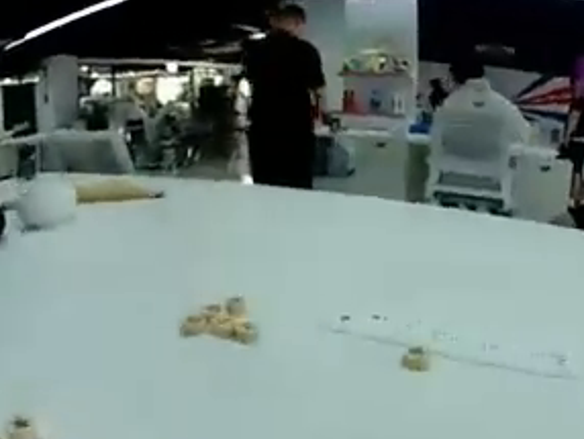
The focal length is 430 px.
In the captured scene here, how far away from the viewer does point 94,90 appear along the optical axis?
196.82 inches

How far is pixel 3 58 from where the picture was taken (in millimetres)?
4673

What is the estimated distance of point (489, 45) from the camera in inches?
178.58

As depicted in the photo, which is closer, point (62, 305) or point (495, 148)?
point (62, 305)

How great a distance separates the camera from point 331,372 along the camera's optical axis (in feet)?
1.156

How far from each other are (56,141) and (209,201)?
3.313 feet

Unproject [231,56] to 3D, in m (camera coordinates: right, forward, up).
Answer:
(-0.723, 4.968, 1.997)

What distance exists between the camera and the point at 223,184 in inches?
46.31

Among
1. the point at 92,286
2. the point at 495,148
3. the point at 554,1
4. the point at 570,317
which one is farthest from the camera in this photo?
the point at 554,1

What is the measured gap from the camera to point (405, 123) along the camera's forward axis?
12.548 ft

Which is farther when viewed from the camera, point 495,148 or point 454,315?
point 495,148

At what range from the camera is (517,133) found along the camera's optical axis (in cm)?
226.9

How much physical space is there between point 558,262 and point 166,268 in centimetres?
61.5

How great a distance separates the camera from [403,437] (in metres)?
0.271

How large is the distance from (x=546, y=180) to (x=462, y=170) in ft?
2.190

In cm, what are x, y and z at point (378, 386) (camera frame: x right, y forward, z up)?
(7.2, 33.2, -13.7)

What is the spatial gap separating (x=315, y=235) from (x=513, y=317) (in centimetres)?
36.8

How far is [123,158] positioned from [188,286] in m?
1.156

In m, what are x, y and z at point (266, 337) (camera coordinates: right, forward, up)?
(-0.025, 0.409, -0.115)

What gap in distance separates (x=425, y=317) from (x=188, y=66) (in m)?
5.182

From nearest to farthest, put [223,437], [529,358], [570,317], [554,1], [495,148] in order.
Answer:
[223,437]
[529,358]
[570,317]
[495,148]
[554,1]

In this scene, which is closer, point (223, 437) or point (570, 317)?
point (223, 437)

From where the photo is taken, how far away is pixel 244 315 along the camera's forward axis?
0.445m
